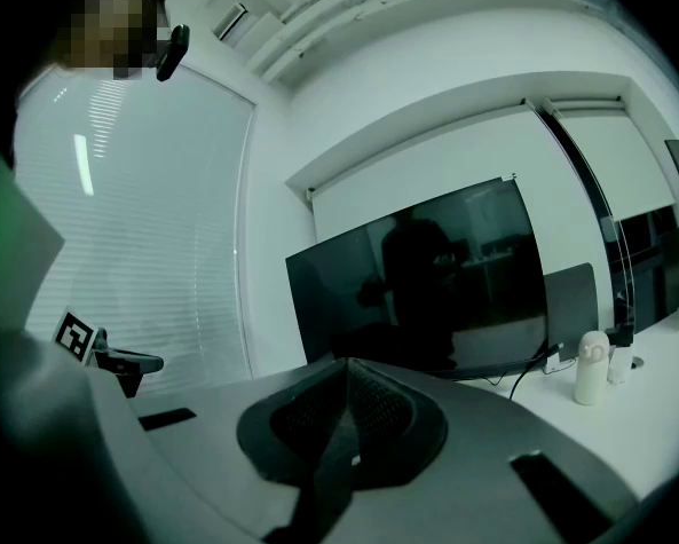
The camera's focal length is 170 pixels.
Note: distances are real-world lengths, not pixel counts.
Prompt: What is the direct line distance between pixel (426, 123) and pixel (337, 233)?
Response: approx. 0.684 meters

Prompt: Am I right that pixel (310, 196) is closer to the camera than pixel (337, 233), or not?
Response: no

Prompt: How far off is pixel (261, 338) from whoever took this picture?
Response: approx. 0.624 meters

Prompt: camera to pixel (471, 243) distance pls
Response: approx. 0.260 meters

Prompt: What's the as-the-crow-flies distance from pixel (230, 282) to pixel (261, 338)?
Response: approx. 0.247 meters

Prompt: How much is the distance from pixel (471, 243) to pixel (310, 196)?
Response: approx. 0.950 meters

